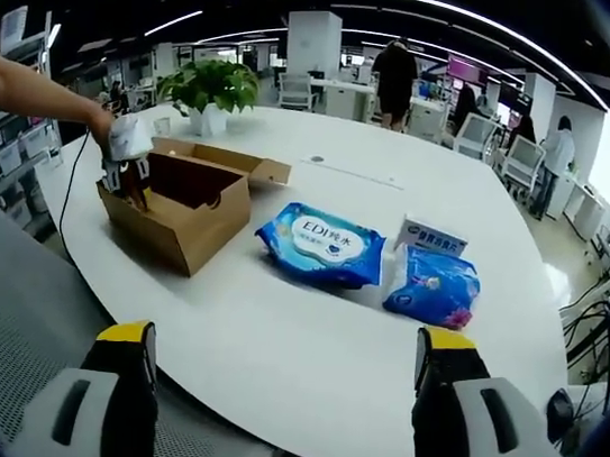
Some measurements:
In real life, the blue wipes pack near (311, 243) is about 7 in long.
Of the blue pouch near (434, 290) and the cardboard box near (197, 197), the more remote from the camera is the cardboard box.
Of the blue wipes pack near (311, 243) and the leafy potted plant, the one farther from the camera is the leafy potted plant.
